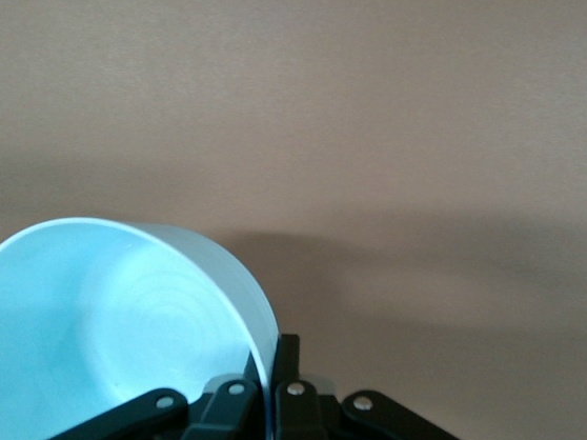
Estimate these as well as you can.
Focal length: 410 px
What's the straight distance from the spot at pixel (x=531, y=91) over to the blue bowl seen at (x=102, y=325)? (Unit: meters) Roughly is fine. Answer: Roughly 0.23m
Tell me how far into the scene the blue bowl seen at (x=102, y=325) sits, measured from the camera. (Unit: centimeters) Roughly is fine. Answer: Roughly 18cm
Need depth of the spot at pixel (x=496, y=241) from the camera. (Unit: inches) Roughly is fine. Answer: Roughly 8in
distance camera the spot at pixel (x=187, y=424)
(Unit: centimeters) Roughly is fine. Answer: Roughly 11cm
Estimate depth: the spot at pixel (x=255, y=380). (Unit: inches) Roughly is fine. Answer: Roughly 5in
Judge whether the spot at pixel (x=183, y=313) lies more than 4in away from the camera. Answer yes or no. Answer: Yes
